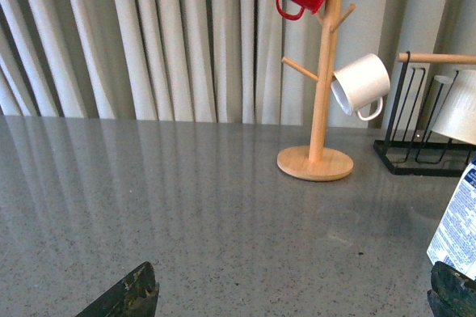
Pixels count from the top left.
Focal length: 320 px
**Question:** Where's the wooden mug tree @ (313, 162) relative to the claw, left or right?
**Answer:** right

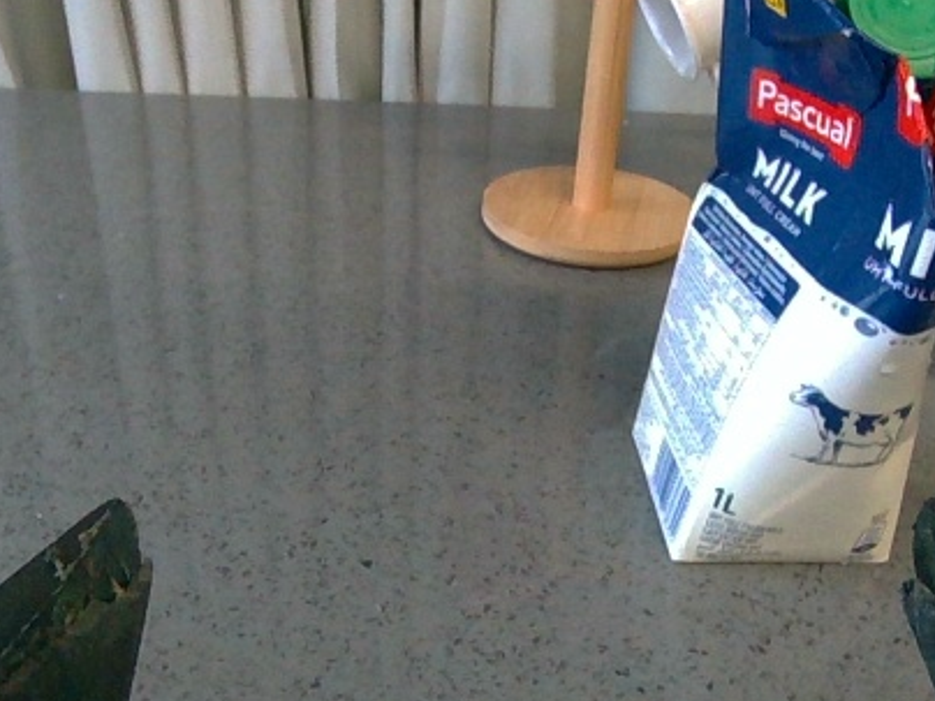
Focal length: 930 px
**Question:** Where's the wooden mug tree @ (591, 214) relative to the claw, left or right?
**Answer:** right

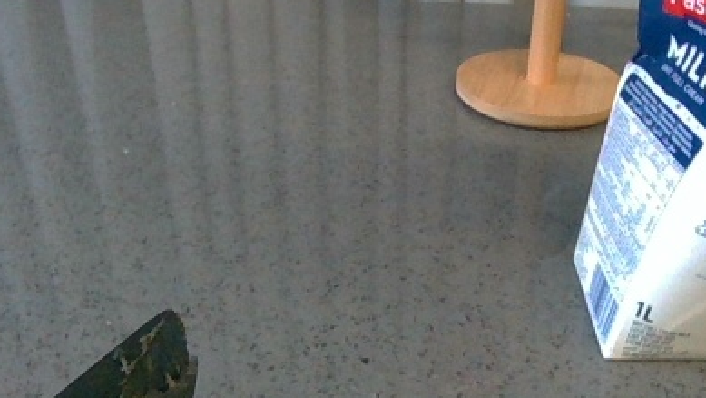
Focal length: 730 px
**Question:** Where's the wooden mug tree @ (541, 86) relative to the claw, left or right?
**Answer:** right

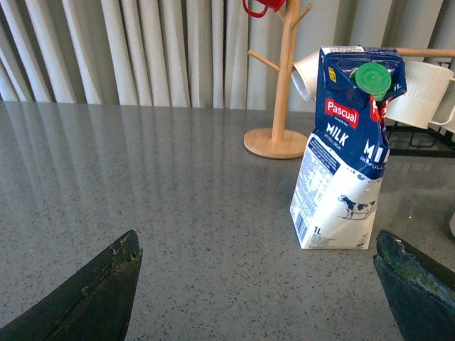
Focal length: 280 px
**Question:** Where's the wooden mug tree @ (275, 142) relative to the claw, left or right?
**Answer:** right

